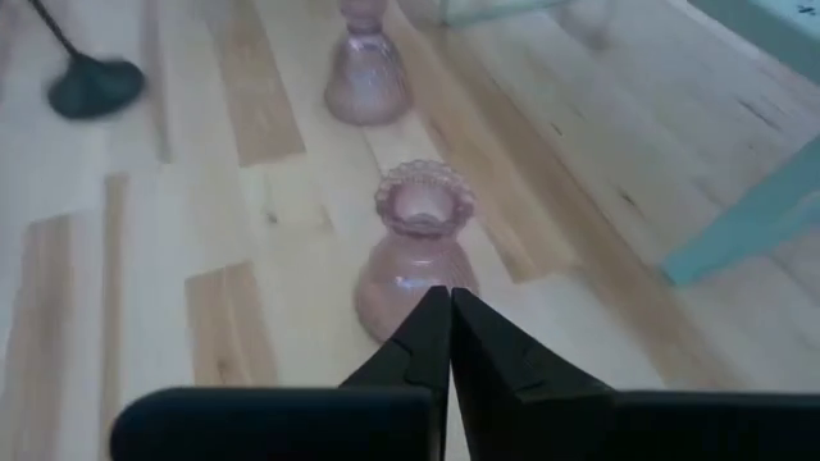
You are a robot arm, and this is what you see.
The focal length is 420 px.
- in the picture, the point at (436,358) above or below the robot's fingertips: below
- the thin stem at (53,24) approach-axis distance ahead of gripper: 21.6 cm
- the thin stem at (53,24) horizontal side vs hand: left
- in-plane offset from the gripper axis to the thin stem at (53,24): left by 25.2 cm, then up by 8.9 cm
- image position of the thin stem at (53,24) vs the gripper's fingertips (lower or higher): higher
